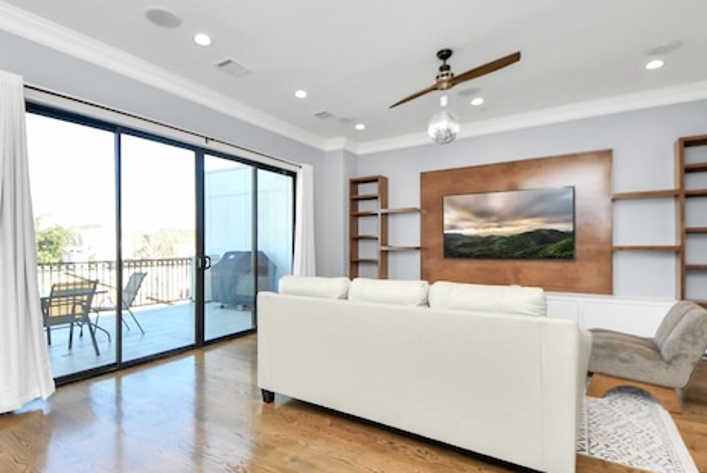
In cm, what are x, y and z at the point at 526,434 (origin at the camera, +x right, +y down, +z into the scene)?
(83, 95, 178)

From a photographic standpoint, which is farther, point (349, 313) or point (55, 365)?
point (55, 365)

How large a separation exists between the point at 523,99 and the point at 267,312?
3.77 meters

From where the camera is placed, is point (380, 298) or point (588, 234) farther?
point (588, 234)

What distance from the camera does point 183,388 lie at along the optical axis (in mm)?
2918

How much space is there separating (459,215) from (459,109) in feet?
4.68

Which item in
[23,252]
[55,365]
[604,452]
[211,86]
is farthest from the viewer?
[211,86]

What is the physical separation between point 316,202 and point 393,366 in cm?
390

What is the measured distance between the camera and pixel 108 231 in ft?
10.8

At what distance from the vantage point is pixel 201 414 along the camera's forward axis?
97.2 inches

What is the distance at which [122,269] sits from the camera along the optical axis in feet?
11.1

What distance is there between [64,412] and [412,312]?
8.17 ft

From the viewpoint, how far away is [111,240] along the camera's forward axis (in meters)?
3.31

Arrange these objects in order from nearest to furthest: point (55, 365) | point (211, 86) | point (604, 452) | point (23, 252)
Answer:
point (604, 452) < point (23, 252) < point (55, 365) < point (211, 86)

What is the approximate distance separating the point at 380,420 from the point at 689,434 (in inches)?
74.4

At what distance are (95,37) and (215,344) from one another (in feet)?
10.5

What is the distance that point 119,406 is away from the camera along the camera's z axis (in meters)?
2.58

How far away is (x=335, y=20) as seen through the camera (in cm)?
280

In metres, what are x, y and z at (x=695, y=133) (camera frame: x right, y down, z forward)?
(3.66, -1.10, 4.08)

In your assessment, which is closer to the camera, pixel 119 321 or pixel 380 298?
pixel 380 298

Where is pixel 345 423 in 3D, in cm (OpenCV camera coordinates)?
(-6, 124, 242)

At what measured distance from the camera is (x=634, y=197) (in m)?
4.25

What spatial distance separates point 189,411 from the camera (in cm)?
251
